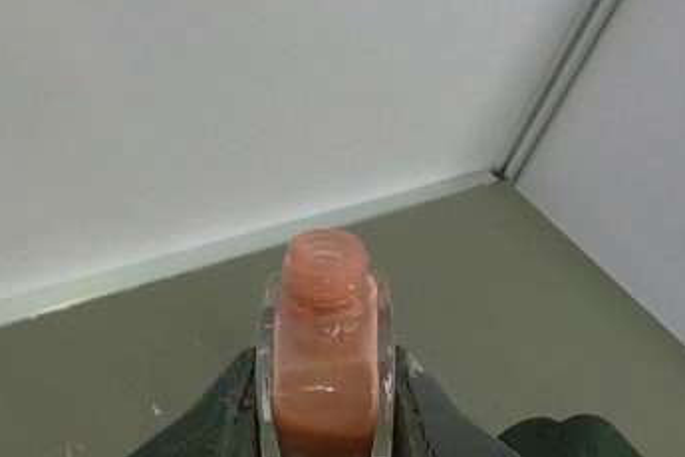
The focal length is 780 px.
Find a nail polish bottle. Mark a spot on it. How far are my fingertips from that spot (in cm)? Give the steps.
Where the fingertips would meet: at (328, 367), depth ≈ 14.9 cm
Nail polish bottle: at (324, 350), depth ≈ 11.3 cm
Ahead = object depth − fingertip depth = 11.3 − 14.9 = -3.6 cm
Right of the fingertips ≈ -0.1 cm
Down from the fingertips ≈ -0.7 cm
Distance = √(ahead² + right² + down²) = √((-3.6)² + (-0.1)² + (-0.7)²) = 3.7 cm
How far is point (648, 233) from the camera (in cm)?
87.5
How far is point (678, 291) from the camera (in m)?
0.863
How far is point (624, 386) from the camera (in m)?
0.760
